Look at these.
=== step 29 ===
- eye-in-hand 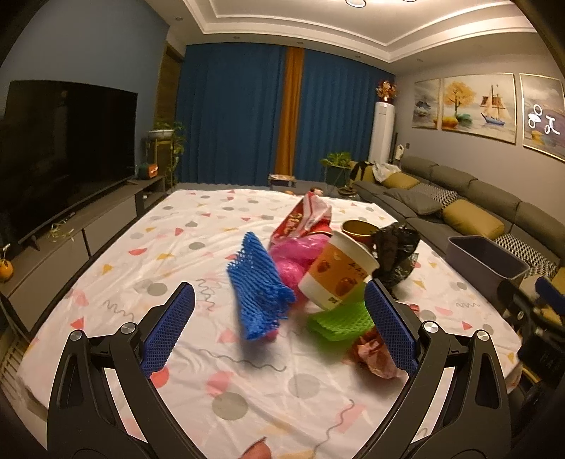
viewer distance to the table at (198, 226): 0.5 m
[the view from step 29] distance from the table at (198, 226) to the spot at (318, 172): 3.2 m
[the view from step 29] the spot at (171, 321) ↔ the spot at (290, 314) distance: 0.2 m
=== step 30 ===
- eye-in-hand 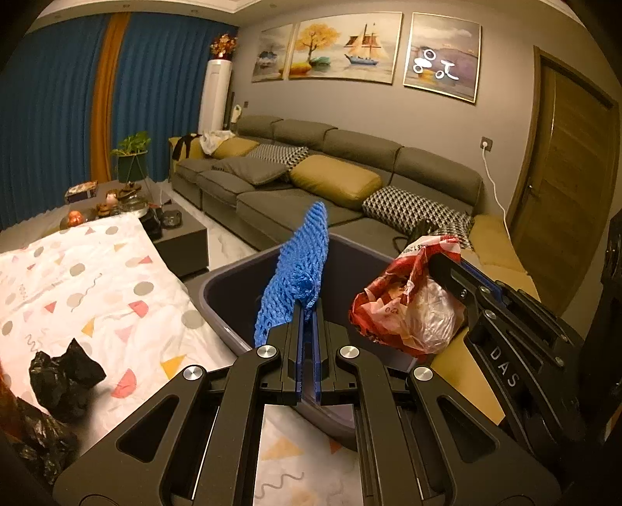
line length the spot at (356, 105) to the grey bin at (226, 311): 2.1 m
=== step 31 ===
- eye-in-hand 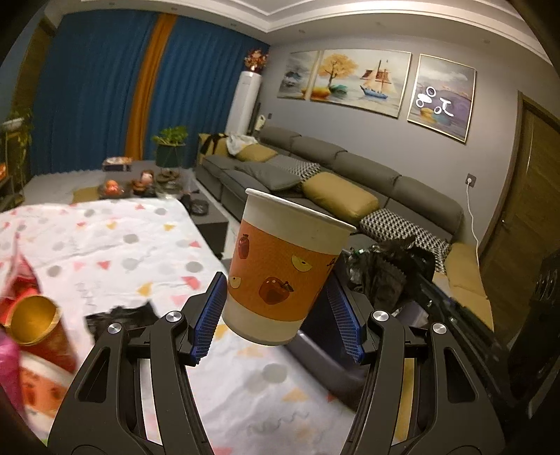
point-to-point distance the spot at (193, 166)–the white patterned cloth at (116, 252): 3.2 m
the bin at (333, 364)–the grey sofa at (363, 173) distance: 1.8 m
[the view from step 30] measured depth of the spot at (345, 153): 1.8 m
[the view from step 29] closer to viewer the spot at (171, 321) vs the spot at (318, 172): the spot at (171, 321)
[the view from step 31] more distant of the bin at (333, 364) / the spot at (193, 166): the spot at (193, 166)
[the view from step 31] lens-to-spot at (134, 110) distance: 2.1 m
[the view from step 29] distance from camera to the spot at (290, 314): 0.3 m
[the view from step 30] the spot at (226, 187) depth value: 1.6 m
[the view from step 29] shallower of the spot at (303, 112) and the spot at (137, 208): the spot at (137, 208)
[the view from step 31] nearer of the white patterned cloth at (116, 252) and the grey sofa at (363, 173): the white patterned cloth
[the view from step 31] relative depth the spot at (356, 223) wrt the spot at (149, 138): -1.0 m
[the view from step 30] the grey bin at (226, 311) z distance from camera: 0.3 m
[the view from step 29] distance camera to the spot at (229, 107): 2.9 m
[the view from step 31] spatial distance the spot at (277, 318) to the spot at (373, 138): 2.1 m
